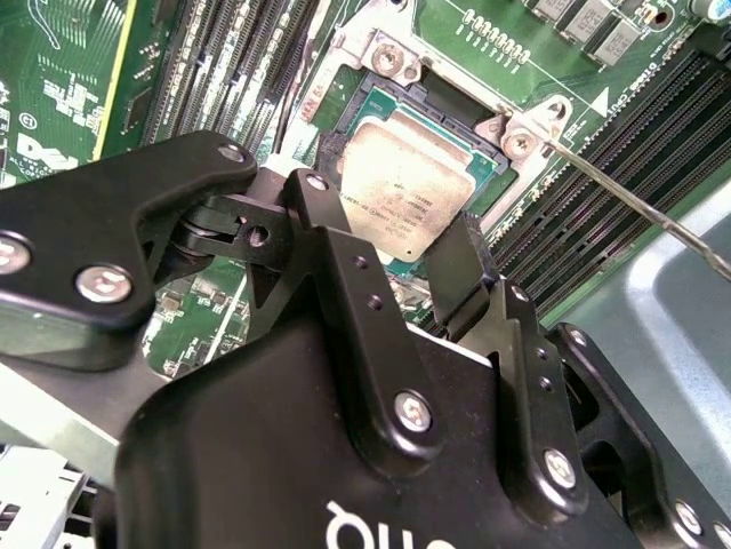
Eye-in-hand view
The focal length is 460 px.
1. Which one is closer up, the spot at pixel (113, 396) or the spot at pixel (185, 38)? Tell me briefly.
The spot at pixel (113, 396), I think.
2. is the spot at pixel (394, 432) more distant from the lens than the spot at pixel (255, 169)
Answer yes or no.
No
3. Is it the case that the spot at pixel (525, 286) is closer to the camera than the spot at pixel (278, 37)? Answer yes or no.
No
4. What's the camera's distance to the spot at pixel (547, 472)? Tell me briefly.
The camera is 7.0 cm from the spot at pixel (547, 472).
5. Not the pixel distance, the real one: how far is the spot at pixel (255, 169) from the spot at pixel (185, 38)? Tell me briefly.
Roughly 4.7 cm in a straight line.
